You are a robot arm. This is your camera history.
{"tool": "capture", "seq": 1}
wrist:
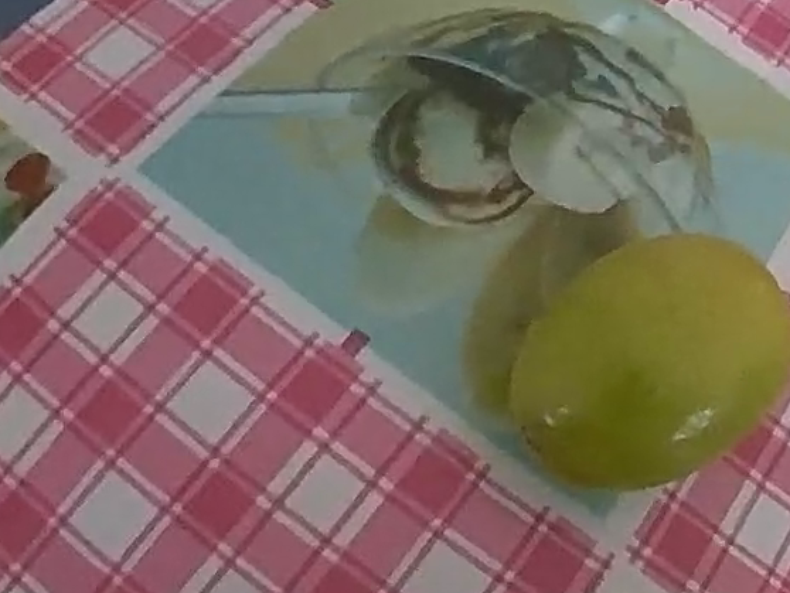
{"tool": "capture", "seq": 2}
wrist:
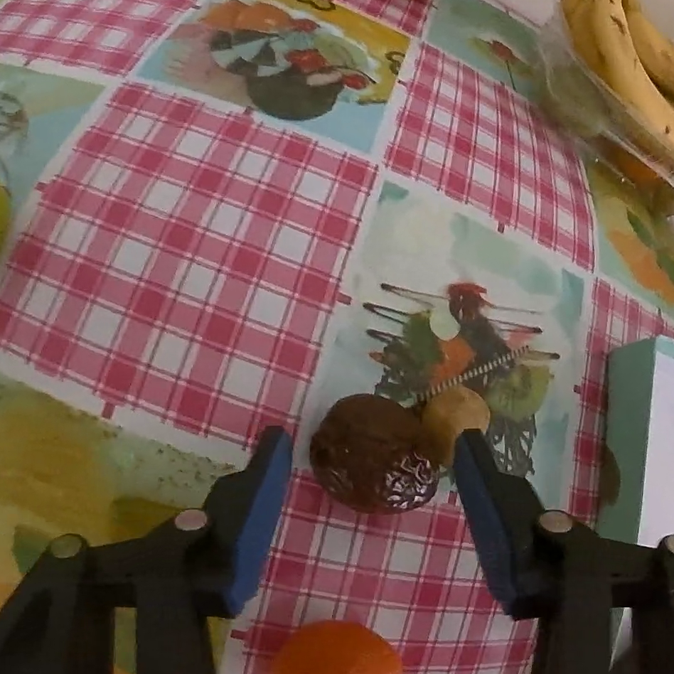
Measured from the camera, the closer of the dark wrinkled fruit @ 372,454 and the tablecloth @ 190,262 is the dark wrinkled fruit.
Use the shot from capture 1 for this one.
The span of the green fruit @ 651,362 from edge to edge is 48 mm.
